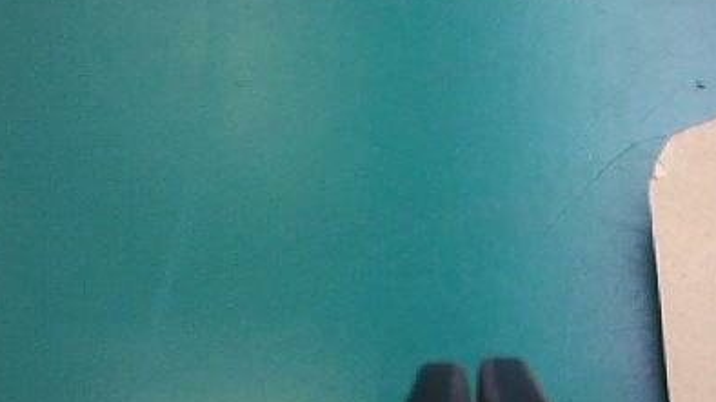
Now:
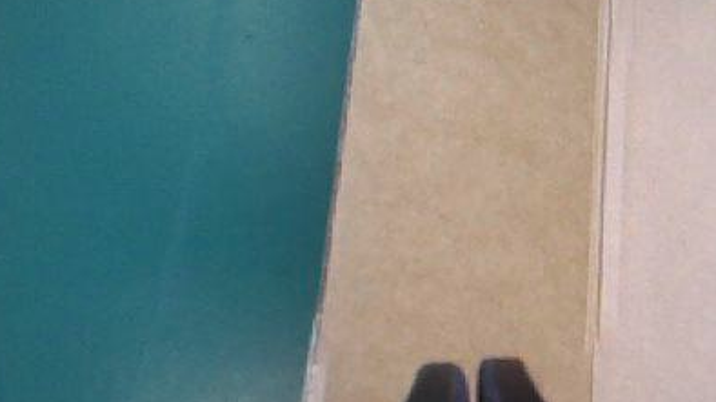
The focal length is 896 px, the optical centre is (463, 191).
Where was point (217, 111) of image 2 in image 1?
[207, 155]
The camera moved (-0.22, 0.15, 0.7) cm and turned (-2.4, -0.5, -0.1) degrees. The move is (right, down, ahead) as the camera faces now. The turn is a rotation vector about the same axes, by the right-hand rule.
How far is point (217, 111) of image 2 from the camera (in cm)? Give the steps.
Match in image 1: (207, 155)
Lens distortion: small
With the camera's turn undone = (207, 155) rotated by (2.4, 0.5, 0.1) degrees = (215, 117)
Parallax in y = 117 - 111 = 6 px, too small to triangulate
Depth: about 30.0 cm
